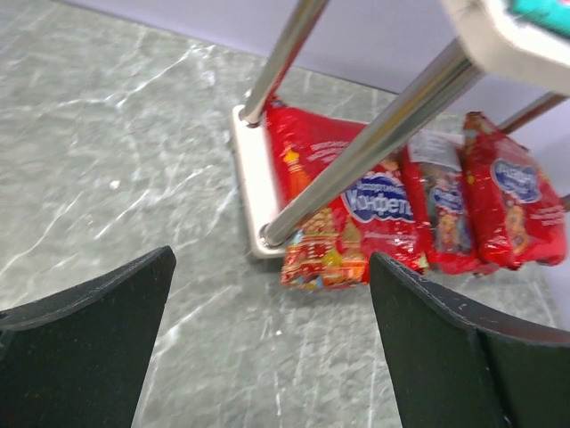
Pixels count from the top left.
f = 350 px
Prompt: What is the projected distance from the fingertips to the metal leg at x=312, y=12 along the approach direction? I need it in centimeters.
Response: about 24.6 centimeters

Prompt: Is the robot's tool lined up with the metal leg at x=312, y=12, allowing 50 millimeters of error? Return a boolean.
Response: true

